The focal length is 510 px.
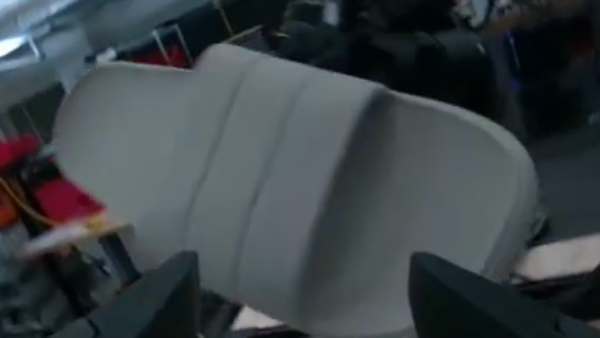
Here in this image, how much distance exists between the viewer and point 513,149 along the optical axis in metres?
0.188

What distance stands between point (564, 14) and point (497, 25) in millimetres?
293

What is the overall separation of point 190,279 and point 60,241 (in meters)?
2.799

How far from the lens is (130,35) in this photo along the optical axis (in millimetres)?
5168

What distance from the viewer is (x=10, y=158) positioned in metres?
2.839

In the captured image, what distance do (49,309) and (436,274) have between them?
334.0 cm

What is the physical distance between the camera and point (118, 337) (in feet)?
0.215

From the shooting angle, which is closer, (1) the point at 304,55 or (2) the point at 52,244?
(1) the point at 304,55

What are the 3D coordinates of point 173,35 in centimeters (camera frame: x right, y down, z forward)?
(-126.5, -132.6, 501.6)

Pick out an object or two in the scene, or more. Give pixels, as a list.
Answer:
- held grey slide (290, 204)

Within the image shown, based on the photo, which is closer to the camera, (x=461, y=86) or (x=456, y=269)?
(x=456, y=269)

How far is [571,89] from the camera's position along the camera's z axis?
3020mm

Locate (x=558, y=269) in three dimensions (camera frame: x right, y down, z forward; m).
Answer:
(0.355, 0.140, 0.720)

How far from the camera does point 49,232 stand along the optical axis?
9.160 feet

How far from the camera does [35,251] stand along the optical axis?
8.650 feet

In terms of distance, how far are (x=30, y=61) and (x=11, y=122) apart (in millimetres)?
650

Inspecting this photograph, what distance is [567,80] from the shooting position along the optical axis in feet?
9.903

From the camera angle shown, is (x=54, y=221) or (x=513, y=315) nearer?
(x=513, y=315)
